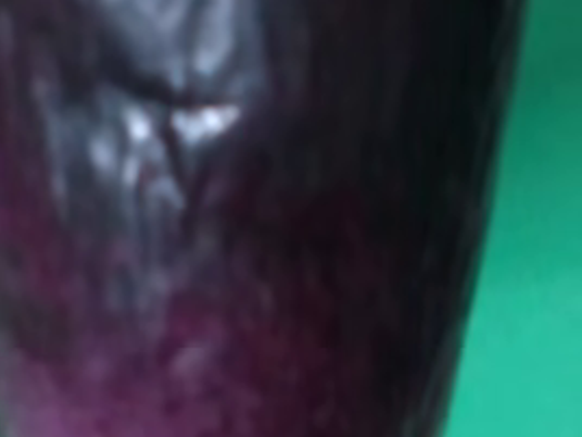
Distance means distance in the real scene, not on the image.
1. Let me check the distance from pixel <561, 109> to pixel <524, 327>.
5.3 cm
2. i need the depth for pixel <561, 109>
33.0 cm
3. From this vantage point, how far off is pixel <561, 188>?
32.8 cm
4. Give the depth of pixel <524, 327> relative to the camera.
32.4 cm
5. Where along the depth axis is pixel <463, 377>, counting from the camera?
32.4 cm
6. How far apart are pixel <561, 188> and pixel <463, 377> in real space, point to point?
5.1 cm
